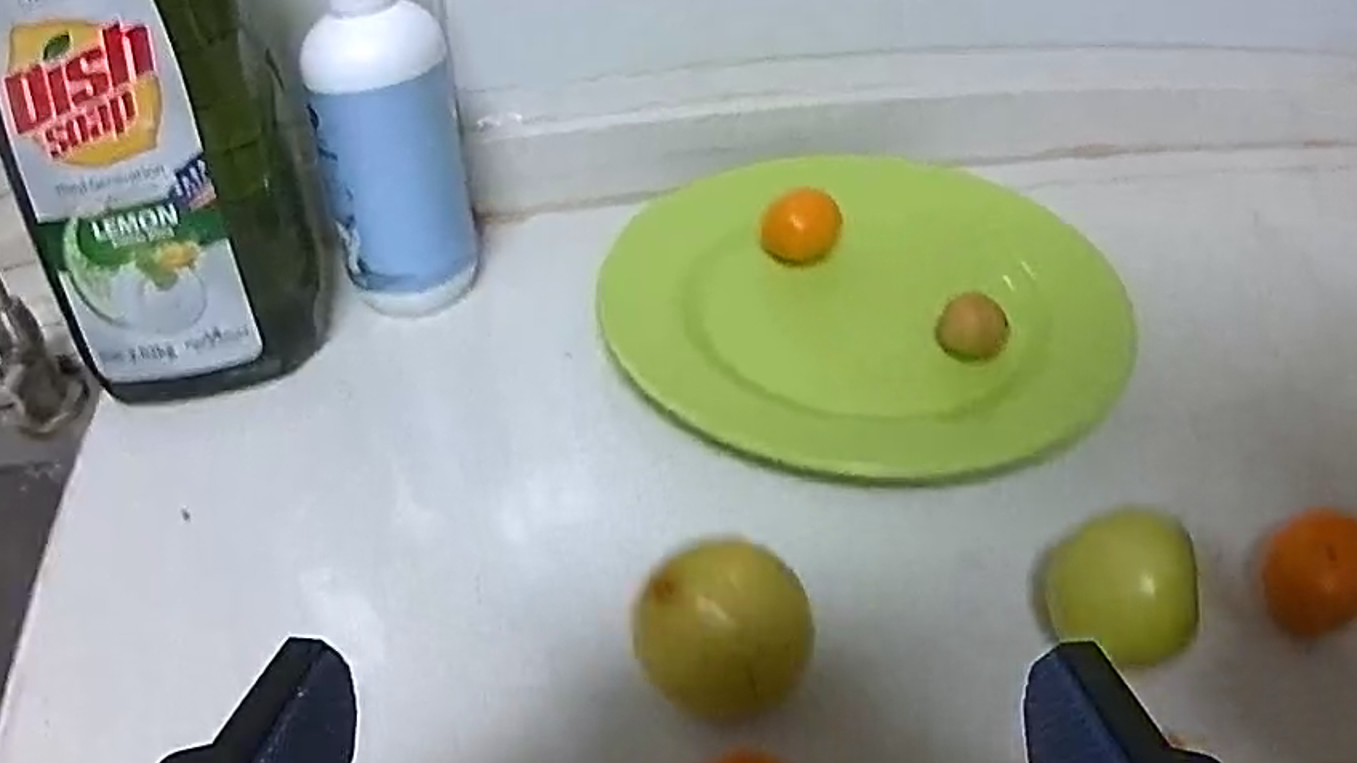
Query: Which object has less sideways clearance from the picture's right border, the green dish-soap bottle at (144, 122) or the green fruit at (722, 634)?
Result: the green fruit
Query: If the photo is trimmed a little at a time from the bottom, which of the green fruit at (722, 634) or the green dish-soap bottle at (144, 122) gets cut off first?
Result: the green fruit
Query: Would the NumPy slice img[:, img.shape[1] // 2:] include the green dish-soap bottle at (144, 122)?
Result: no
Query: If the photo is rotated 90 degrees clockwise, which ends up farther left: the green fruit at (722, 634) or the green dish-soap bottle at (144, 122)?
Result: the green fruit
